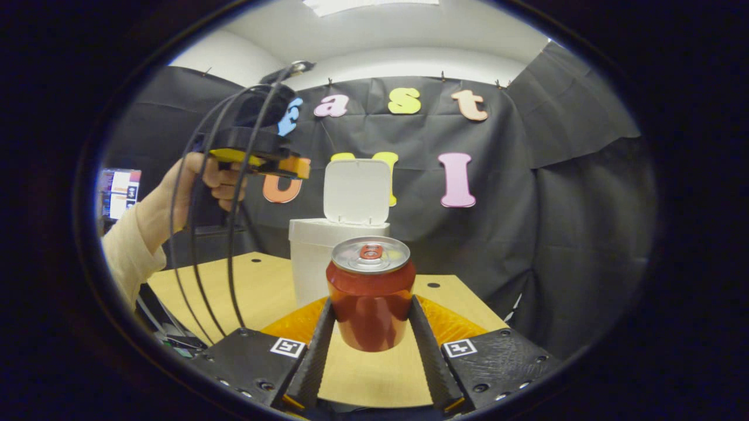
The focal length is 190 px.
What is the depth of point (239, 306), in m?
0.376
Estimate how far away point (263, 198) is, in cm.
96.1
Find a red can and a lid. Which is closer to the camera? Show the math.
Red can: at (370, 272), depth ≈ 10.6 cm
Lid: at (357, 177), depth ≈ 50.7 cm
Compare the depths: 10.6 < 50.7
Closer to the camera: red can
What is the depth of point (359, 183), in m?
0.508
